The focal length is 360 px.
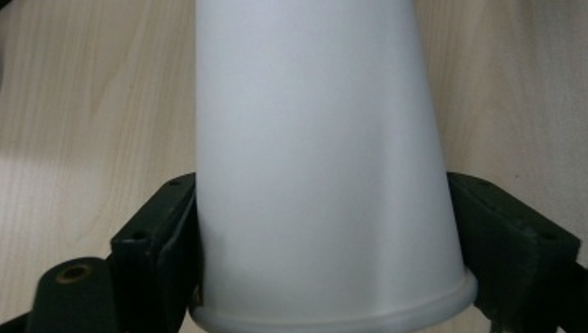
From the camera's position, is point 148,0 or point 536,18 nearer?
point 536,18

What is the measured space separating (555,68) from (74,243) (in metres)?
0.233

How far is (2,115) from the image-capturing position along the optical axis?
21.2cm

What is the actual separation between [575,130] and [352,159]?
11.7cm

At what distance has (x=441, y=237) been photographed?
6.9 cm

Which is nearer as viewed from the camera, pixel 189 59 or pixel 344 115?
pixel 344 115

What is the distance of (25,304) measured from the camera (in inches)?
7.31

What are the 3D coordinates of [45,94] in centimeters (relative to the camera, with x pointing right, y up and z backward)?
(-14.5, 4.2, -20.6)

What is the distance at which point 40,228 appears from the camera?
0.626 ft

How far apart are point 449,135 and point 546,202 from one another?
4.2 centimetres

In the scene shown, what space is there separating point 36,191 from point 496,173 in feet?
0.750

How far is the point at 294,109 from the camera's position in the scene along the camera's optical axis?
2.43 inches

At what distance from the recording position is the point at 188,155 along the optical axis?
0.173m

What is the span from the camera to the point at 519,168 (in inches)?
5.25

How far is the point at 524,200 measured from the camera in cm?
13.1

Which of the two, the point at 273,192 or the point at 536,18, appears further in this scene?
the point at 536,18

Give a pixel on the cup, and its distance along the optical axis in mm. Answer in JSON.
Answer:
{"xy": [321, 159], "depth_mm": 62}

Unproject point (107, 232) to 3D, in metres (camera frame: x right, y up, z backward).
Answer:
(-0.094, -0.033, -0.178)
